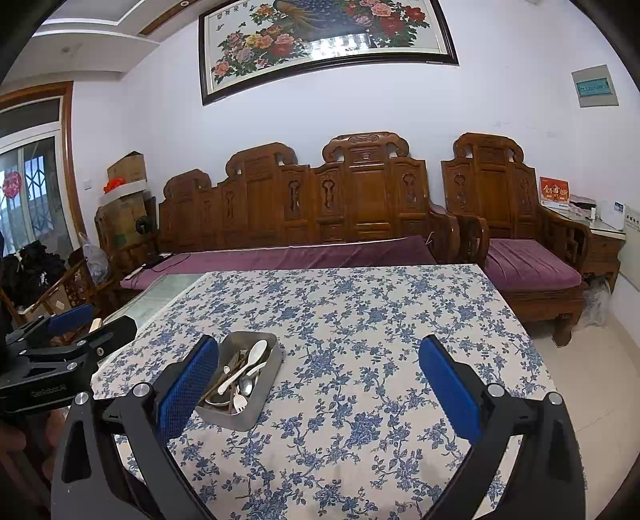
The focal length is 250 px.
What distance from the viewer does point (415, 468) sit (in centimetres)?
23.8

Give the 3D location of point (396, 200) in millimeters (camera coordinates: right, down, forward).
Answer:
(455, -408, 1352)

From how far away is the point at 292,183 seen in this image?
4.897ft

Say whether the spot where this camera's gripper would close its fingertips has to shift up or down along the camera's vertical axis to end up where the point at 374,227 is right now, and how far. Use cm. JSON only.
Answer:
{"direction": "up", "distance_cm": 28.5}

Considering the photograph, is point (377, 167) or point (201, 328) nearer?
point (201, 328)

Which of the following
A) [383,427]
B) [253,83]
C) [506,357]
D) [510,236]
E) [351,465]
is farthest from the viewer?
[253,83]

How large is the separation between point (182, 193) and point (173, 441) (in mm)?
1897

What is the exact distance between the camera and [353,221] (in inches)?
56.59

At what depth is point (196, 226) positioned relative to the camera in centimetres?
173.8

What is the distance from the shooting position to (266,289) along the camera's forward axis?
79.6 cm

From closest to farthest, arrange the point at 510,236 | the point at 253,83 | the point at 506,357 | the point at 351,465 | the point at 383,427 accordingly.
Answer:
the point at 351,465 < the point at 383,427 < the point at 506,357 < the point at 510,236 < the point at 253,83

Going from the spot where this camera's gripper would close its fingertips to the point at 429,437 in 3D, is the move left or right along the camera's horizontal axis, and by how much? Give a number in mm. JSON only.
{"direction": "right", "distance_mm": 165}

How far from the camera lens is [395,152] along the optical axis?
130.7 cm

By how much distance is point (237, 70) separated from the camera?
49.76 inches

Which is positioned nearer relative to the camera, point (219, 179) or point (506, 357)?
point (506, 357)

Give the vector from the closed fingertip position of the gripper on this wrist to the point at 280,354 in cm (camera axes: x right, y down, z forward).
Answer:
(-7.8, 13.6, 34.9)

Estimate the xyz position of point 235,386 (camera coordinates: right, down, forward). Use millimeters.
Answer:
(-156, 219, 409)

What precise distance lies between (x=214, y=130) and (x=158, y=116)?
737mm

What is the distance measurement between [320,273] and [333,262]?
348 millimetres

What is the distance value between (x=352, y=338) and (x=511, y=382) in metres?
0.356

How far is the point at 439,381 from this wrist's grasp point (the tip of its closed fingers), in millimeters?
66

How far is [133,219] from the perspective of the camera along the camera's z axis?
1.632m

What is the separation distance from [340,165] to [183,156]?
129.2cm

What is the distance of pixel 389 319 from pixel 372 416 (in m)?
0.268

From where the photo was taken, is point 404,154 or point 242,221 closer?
point 404,154

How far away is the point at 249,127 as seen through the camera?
1.450m

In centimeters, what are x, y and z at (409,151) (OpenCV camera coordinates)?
(54.6, -71.4, 128.5)
